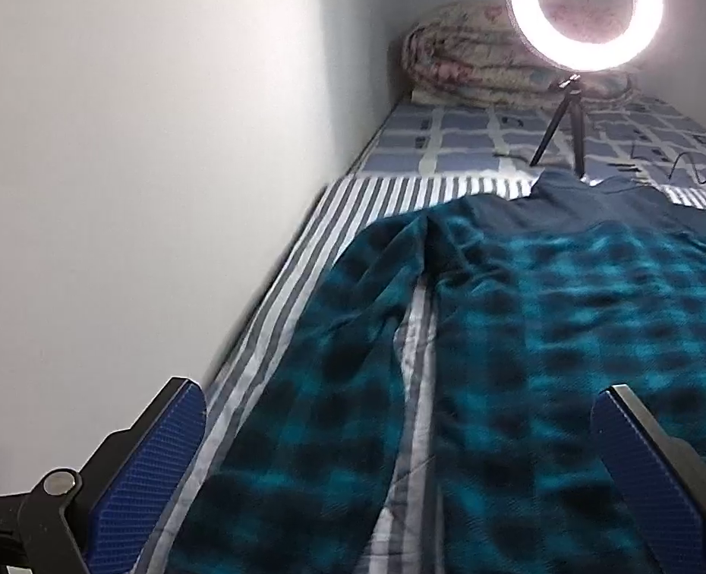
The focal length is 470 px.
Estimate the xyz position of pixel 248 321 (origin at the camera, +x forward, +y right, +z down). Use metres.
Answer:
(0.548, -0.125, 0.042)

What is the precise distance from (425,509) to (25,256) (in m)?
0.32

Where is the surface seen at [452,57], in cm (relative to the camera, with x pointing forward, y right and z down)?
(118.4, 27.6, -65.0)

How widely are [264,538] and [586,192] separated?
0.65 m

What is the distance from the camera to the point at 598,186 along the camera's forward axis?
0.68m

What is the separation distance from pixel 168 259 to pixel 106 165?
0.12 meters

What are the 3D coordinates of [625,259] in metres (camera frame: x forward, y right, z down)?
(0.514, 0.342, -0.031)

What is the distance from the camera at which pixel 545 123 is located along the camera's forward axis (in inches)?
43.08

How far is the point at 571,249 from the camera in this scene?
550 mm

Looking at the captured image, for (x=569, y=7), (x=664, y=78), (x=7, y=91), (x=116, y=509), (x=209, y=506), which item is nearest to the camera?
(x=116, y=509)

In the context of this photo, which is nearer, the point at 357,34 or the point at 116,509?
the point at 116,509

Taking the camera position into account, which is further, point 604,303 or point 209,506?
point 604,303

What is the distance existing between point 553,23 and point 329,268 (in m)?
0.55

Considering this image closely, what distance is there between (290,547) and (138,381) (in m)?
0.19

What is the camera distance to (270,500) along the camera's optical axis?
1.004 ft

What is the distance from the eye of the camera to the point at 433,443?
34.2 centimetres

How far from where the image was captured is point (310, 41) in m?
0.65

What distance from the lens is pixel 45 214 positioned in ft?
0.83

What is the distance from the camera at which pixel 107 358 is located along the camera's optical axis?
1.078 ft

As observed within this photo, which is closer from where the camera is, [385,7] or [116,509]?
[116,509]

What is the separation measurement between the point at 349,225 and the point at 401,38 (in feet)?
3.14

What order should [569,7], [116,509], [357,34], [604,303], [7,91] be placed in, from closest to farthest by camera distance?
1. [116,509]
2. [7,91]
3. [604,303]
4. [569,7]
5. [357,34]

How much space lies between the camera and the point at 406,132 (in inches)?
42.69
